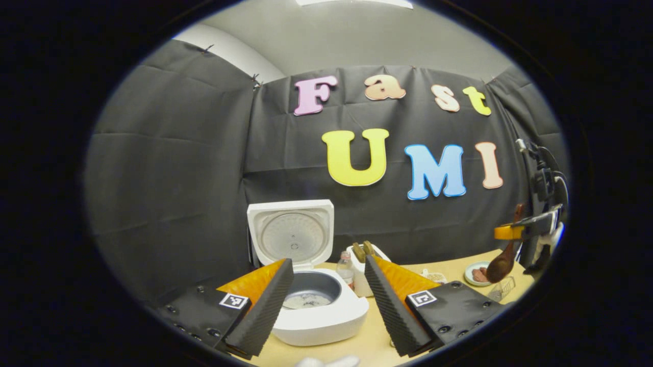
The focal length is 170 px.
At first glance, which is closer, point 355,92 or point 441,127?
point 441,127

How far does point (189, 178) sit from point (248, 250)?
63.6 cm

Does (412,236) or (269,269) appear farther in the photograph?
(412,236)

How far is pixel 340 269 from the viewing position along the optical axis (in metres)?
0.497

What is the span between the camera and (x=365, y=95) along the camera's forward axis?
841mm

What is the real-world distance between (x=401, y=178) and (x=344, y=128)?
442 mm

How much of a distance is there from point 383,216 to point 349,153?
0.421 m

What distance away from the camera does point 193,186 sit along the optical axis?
598 millimetres

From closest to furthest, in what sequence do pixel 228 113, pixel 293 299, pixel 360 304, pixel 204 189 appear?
pixel 360 304
pixel 293 299
pixel 204 189
pixel 228 113

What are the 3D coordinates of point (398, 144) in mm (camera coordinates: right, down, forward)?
(381, -251, 784)

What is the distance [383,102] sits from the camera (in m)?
0.805

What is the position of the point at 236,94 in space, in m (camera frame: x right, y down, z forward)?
(-0.641, -0.733, 0.841)

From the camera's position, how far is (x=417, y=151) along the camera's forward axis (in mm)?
743

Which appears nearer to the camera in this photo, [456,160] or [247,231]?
[456,160]

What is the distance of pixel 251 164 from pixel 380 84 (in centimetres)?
103.0

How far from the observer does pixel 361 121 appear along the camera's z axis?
0.839m

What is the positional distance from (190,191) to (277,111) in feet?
2.597

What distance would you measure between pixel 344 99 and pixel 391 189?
67.5 centimetres

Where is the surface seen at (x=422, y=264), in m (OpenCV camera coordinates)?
(0.487, 0.458, 0.640)

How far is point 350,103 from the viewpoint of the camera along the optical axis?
0.863 meters

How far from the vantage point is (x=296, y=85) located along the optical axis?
37.57 inches

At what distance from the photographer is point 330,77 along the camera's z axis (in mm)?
903

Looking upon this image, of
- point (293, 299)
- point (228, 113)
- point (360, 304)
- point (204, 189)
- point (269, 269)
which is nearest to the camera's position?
point (269, 269)
